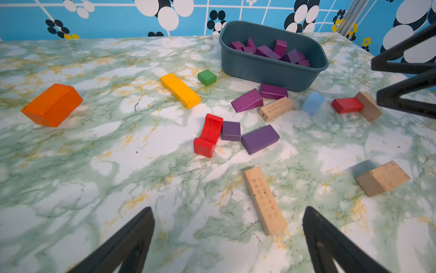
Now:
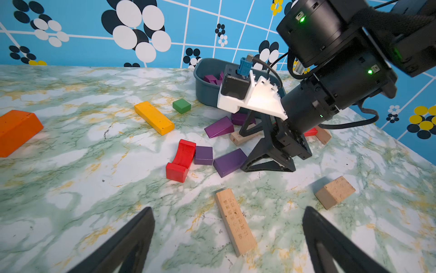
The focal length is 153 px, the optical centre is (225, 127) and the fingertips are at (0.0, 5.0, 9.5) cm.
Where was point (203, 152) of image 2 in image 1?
[230, 127]
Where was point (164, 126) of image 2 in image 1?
[190, 99]
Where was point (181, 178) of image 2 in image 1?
[208, 153]
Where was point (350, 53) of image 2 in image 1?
out of view
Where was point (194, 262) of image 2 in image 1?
[223, 235]
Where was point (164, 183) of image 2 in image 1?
[193, 158]
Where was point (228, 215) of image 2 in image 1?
[257, 194]
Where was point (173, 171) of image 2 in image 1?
[201, 146]
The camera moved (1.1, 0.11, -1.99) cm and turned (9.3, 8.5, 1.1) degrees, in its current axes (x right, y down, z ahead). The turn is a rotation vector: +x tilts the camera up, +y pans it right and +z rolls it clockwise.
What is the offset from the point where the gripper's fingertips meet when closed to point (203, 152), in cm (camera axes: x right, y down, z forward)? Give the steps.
Match in image 1: (230, 127)
Lens distortion: small
Without the rotation = (230, 127) rotated by (-9.3, -8.5, -1.1) degrees = (207, 152)
Disparity in x = 207 - 203 = 4 px, too small to triangulate
Depth by eye ~ 27.4 cm
Right of the camera ~ -3.9 cm
Down from the camera ~ 4.1 cm
From the fingertips = (right, down, depth) - fingertips = (-3.9, 4.1, 27.4) - (0.0, 5.0, 9.5) = (-3.9, -0.9, 17.9) cm
Would closing now pinch that exact spot? no
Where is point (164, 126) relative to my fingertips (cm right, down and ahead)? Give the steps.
Match in image 1: (190, 99)
Lens distortion: small
Without the rotation = (190, 99) rotated by (-9.3, -8.5, -1.1) degrees = (166, 124)
Disparity in x = 166 - 164 = 2 px, too small to triangulate
Depth by eye ~ 29.6 cm
Right of the camera = (x - centre x) * depth / focal length = (164 - 225) * 29.6 / 153 = -11.8 cm
Down from the camera = (y - centre y) * depth / focal length = (126 - 127) * 29.6 / 153 = -0.2 cm
From the fingertips = (right, down, depth) - fingertips = (-11.8, -0.2, 29.6) - (0.0, 5.0, 9.5) = (-11.8, -5.2, 20.1) cm
Would closing now pinch that exact spot? no
